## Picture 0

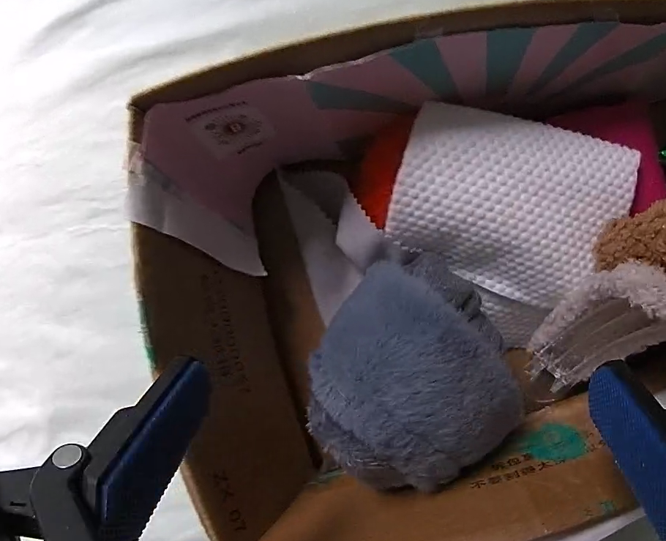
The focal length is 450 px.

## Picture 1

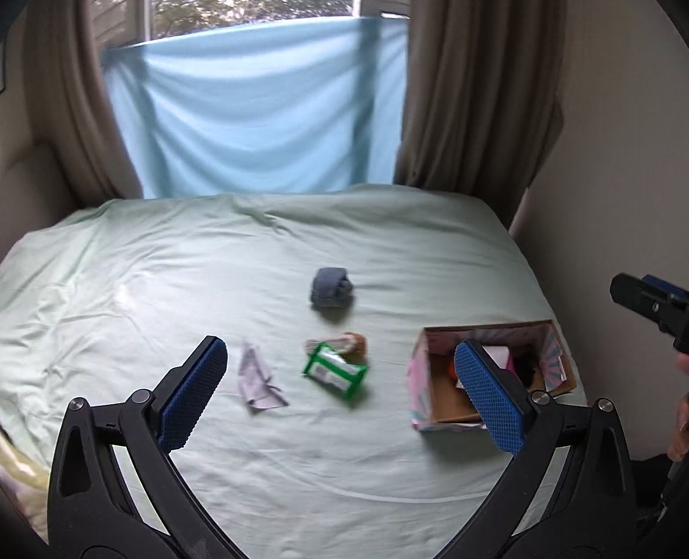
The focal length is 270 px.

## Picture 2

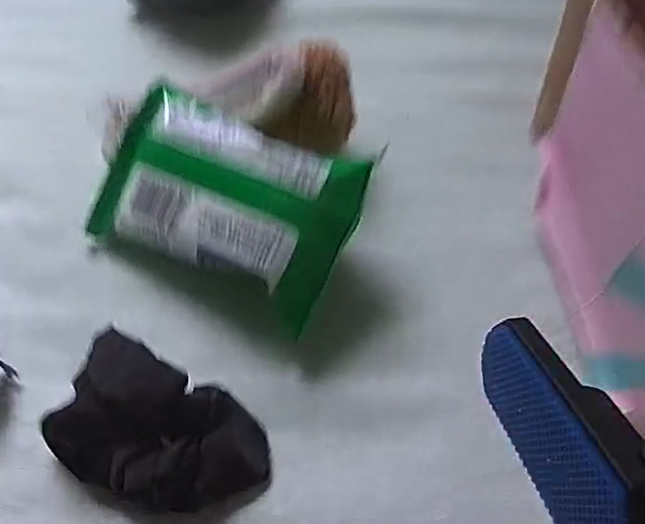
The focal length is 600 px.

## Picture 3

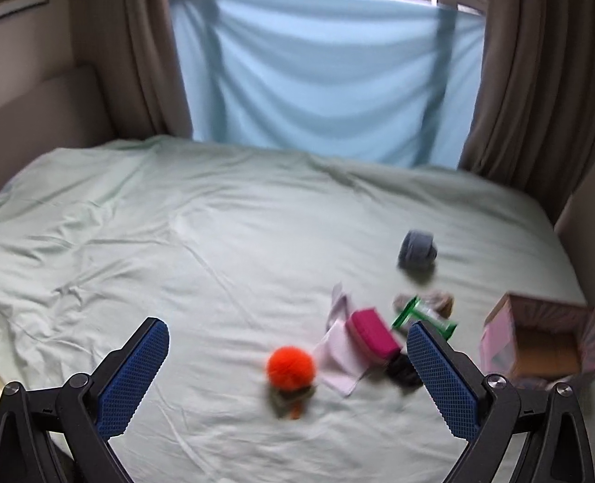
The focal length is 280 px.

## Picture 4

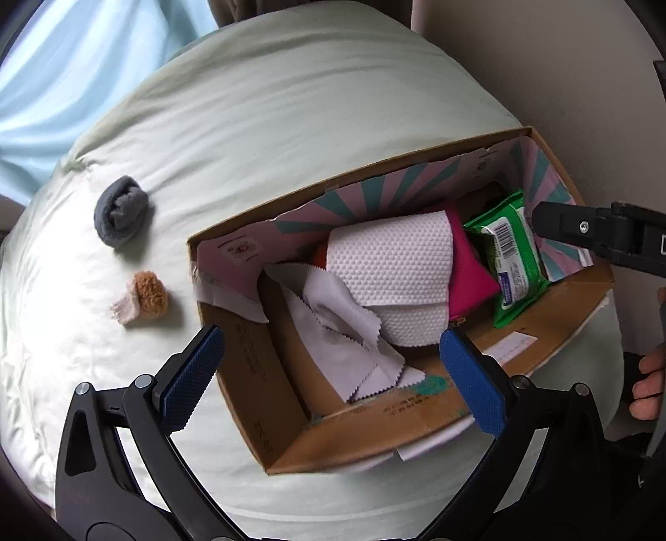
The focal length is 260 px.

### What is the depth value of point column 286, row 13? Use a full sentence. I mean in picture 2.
The distance between the lens and point column 286, row 13 is 0.323 m.

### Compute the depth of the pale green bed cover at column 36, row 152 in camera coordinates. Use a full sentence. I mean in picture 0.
Along the camera's viewing axis, the pale green bed cover at column 36, row 152 is 0.270 m out.

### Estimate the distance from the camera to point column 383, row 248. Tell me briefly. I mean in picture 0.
Point column 383, row 248 sits 0.168 m from the camera.

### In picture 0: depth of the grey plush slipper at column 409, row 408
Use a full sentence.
The camera is separated from the grey plush slipper at column 409, row 408 by 0.131 m.

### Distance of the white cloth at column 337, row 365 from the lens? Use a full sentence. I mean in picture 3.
The white cloth at column 337, row 365 has a depth from the camera of 0.442 m.

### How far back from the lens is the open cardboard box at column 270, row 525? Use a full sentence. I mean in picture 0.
The scene depth at the open cardboard box at column 270, row 525 is 0.152 m.

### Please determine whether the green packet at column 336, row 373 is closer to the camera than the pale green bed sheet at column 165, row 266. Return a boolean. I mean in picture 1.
true

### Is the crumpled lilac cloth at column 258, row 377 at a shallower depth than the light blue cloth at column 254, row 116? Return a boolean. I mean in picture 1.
true

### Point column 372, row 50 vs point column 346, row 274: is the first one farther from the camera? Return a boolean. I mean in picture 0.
false

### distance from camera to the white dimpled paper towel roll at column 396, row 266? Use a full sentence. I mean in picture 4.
The camera sees the white dimpled paper towel roll at column 396, row 266 at a depth of 0.176 m.

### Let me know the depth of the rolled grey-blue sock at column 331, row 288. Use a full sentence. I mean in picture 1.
In camera coordinates, the rolled grey-blue sock at column 331, row 288 has a depth of 0.555 m.

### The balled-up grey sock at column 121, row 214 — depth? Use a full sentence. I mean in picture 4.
The depth of the balled-up grey sock at column 121, row 214 is 0.237 m.

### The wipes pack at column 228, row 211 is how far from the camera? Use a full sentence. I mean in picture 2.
The wipes pack at column 228, row 211 has a depth from the camera of 0.209 m.

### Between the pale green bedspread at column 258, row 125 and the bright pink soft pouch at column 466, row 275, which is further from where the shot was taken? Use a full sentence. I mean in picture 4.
Looking at the bright pink soft pouch at column 466, row 275 and the pale green bedspread at column 258, row 125, the one further back is the pale green bedspread.

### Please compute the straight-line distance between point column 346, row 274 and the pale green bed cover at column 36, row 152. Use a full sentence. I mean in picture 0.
Measured point to point, point column 346, row 274 and the pale green bed cover at column 36, row 152 are 0.249 m apart.

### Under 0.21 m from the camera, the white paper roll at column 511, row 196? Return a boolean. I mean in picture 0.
true

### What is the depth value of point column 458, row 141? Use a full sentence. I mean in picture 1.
The range from the camera to point column 458, row 141 is 0.774 m.

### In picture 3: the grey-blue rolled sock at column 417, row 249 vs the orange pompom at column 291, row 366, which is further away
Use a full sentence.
In terms of distance to the camera, between the grey-blue rolled sock at column 417, row 249 and the orange pompom at column 291, row 366 the larger belongs to the grey-blue rolled sock.

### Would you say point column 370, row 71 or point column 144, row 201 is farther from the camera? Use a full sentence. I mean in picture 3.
Of point column 370, row 71 and point column 144, row 201, the one with the larger depth is point column 370, row 71.

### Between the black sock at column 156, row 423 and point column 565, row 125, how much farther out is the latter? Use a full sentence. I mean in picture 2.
The offset in depth of point column 565, row 125 relative to the black sock at column 156, row 423 is 0.036 m.

